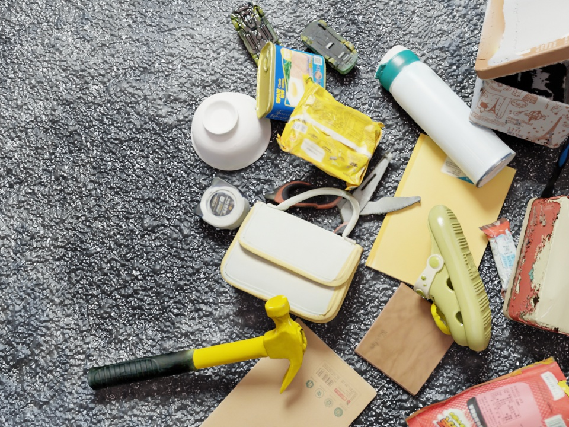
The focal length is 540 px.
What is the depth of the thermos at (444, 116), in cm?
74.6
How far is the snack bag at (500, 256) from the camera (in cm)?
73.0
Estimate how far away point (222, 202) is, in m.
0.744
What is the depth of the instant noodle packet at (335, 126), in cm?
72.2
